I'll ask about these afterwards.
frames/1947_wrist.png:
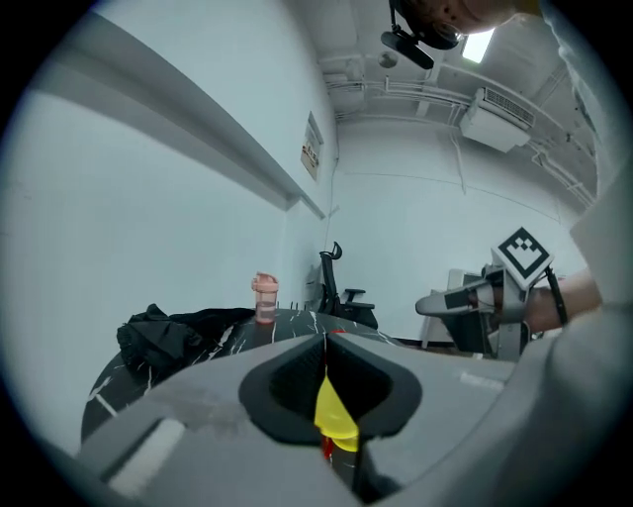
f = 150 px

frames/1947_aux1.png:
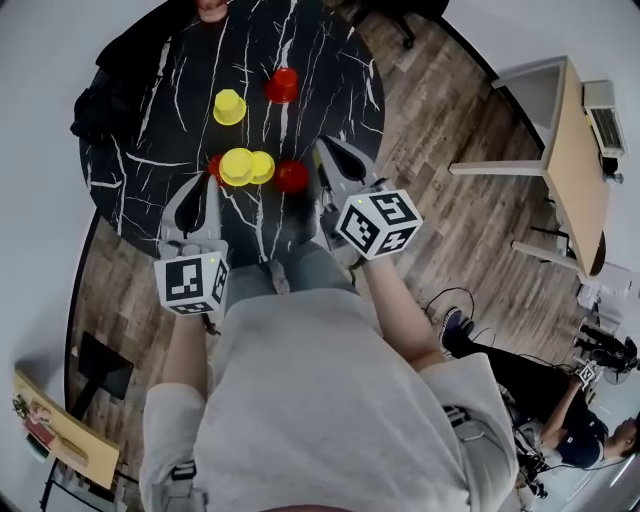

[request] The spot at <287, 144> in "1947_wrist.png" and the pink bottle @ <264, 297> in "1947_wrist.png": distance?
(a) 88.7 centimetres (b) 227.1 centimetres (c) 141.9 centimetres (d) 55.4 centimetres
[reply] (a)
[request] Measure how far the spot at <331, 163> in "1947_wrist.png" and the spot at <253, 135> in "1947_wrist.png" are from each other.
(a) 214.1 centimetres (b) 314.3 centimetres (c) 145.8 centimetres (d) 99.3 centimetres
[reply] (c)
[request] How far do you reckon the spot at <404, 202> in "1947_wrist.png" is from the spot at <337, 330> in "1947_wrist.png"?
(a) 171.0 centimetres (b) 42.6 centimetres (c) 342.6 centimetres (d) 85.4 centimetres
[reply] (a)
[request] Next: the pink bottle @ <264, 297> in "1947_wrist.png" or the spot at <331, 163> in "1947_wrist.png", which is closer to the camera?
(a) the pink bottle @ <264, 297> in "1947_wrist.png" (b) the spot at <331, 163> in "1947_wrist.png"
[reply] (a)
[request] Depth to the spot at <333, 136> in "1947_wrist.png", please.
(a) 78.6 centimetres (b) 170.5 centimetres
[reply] (b)
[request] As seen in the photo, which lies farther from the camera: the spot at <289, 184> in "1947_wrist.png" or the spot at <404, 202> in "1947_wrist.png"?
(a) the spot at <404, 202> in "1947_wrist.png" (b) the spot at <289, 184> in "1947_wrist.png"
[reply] (a)
